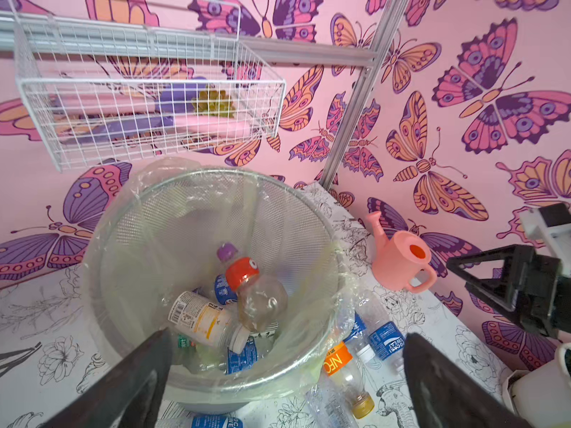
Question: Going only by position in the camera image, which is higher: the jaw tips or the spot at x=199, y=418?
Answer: the jaw tips

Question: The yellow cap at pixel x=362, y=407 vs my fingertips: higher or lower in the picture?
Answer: lower

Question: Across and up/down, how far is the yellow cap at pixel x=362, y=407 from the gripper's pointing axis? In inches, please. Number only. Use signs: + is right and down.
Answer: (4.9, 14.6)

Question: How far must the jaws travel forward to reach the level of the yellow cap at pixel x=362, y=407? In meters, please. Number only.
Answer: 0.156

